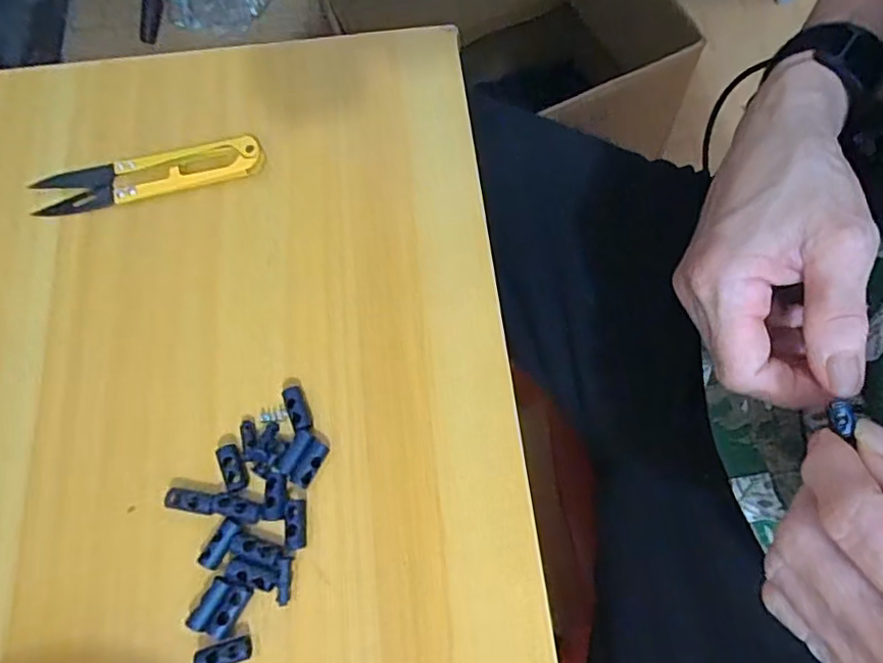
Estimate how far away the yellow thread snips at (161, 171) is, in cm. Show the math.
Opposite edges: (33, 211), (263, 165)
Physical span ≈ 11.2 cm
Span in pixels = √((263 - 33)² + (211 - 165)²) = 235 px
Focal length ≈ 610 px
Depth = focal length × physical span / span in pixels = 610 × 11.2 / 235 = 29.1 cm
